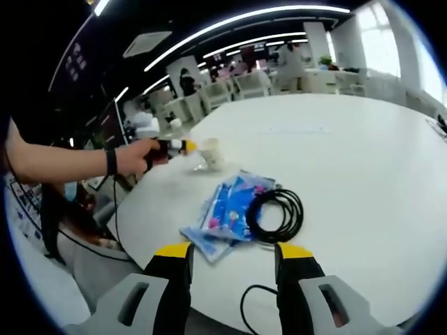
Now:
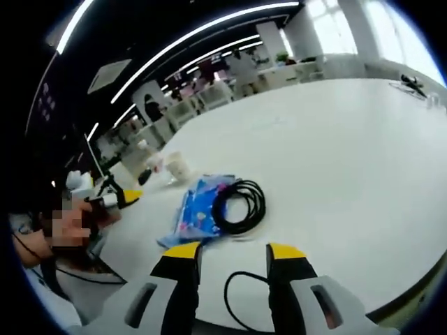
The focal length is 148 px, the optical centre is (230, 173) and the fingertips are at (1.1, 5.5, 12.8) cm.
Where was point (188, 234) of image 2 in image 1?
[218, 232]
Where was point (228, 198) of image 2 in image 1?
[264, 202]
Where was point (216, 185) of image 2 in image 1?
[254, 185]
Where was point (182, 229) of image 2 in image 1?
[213, 227]
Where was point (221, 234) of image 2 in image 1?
[251, 240]
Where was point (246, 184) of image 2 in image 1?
[286, 194]
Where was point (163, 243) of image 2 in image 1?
[186, 234]
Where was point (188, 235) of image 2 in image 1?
[217, 233]
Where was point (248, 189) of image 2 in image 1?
[287, 199]
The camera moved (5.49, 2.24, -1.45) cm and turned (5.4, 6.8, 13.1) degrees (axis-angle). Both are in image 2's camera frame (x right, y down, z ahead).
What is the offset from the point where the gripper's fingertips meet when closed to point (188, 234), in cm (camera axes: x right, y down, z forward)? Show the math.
Same point in image 1: (218, 232)
Lens distortion: too large to triangulate
Depth ≈ 24.5 cm
Right of the camera ≈ -7.7 cm
Down from the camera ≈ 11.0 cm
From the fingertips = (right, down, depth) - fingertips = (-7.7, 11.0, 24.5) - (1.1, 5.5, 12.8) = (-8.8, 5.5, 11.7) cm
Between the fingers? no
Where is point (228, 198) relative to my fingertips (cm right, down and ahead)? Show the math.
Same point in image 1: (264, 202)
Lens distortion: small
With the camera's turn undone = (264, 202) rotated by (-5.4, -6.8, -13.1) degrees = (254, 209)
Parallax in x = 254 - 228 = 26 px
Pixels from centre = 254 - 230 = 24 px
Depth = (focal length × move right - pixels from centre × move ahead) / parallax = (148 × 5.49 - 24 × (-1.45)) / 26 = (812.52 - (-34.8)) / 26 = 847.32 / 26 = 32.6 cm
Right of the camera = (x - centre x) × depth / focal length = (228 - 230) × 32.6 / 148 = -0.4 cm
Down from the camera = (y - centre y) × depth / focal length = (198 - 173) × 32.6 / 148 = 5.5 cm
From the fingertips = (right, down, depth) - fingertips = (-0.4, 5.5, 32.6) - (1.1, 5.5, 12.8) = (-1.5, 0.0, 19.8) cm
Between the fingers? no
